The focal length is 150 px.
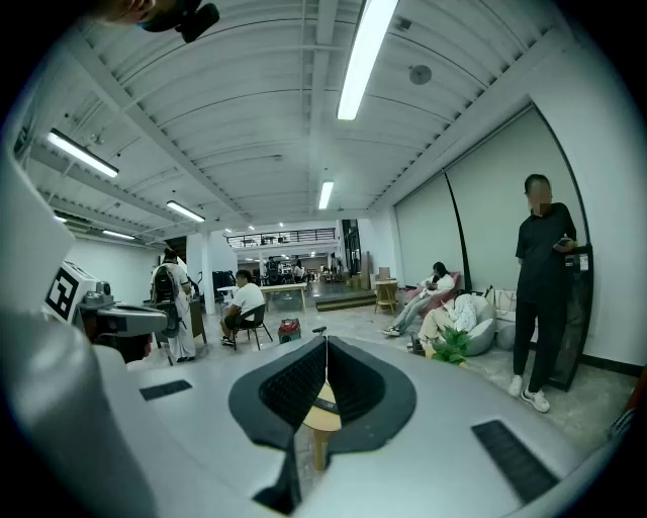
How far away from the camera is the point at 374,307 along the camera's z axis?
376.2 centimetres

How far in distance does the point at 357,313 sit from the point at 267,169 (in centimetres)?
349.0

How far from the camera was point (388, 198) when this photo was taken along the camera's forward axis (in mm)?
3467

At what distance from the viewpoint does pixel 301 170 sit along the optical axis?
2.505 m

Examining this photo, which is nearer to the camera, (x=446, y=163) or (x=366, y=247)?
(x=446, y=163)

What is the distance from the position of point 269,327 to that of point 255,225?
3040mm

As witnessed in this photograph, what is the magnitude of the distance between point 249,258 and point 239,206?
233.4cm

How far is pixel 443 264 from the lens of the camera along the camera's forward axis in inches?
85.07

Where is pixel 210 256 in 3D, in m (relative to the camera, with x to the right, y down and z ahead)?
(-3.739, -0.169, 4.328)

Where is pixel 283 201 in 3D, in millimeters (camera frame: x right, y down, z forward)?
(-1051, -1503, 3637)

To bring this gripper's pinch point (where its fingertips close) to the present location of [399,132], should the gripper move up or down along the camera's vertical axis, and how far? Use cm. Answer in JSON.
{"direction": "up", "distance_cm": 190.4}

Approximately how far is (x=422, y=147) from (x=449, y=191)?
870 millimetres

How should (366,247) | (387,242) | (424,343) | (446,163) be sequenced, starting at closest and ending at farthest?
(424,343) → (446,163) → (387,242) → (366,247)

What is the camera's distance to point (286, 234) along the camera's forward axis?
18.257 ft

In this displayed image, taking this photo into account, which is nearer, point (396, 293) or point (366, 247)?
point (396, 293)

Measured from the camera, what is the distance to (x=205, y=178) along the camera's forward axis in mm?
2099

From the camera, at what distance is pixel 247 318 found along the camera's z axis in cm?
194.2

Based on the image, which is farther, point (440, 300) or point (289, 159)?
point (289, 159)

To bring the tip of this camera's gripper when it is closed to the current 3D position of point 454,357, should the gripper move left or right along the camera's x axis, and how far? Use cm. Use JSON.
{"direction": "right", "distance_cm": 59.1}

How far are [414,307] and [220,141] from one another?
3596mm

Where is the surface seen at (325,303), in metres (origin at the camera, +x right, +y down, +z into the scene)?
(-0.011, 1.151, 4.175)

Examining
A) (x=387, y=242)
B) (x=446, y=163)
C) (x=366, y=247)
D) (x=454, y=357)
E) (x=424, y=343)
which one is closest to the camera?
(x=454, y=357)

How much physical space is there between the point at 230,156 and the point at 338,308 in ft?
13.084

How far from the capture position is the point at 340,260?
5.757m

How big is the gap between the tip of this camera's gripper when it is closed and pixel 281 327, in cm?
202.8

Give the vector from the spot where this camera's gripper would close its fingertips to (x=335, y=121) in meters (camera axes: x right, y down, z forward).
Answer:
(0.128, -1.801, 1.418)

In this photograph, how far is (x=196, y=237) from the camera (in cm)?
440.6
